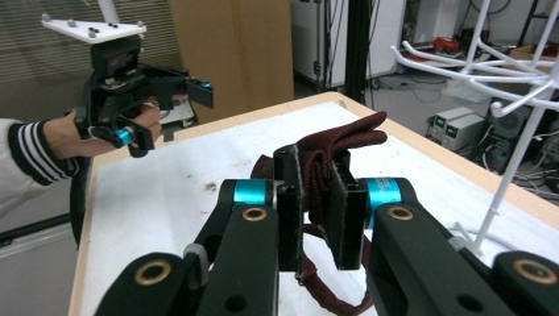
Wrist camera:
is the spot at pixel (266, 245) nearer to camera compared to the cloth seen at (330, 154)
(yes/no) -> yes
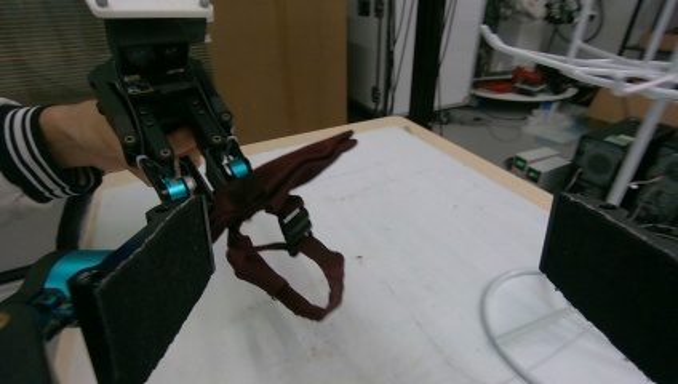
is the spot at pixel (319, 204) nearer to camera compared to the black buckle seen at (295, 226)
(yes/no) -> no
